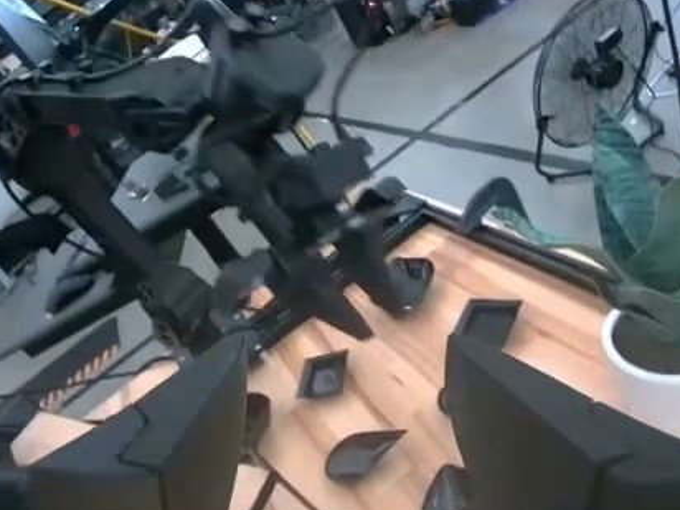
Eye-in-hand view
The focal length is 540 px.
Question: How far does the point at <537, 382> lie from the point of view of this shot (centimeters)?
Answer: About 8.4 centimeters

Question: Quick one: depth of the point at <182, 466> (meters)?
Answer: About 0.062 meters

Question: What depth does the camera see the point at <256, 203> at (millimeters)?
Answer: About 397 millimeters

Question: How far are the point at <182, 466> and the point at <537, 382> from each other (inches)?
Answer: About 2.1 inches

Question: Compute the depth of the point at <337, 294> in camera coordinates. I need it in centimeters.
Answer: About 39.0 centimeters

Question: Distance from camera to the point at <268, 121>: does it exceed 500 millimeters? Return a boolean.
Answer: False

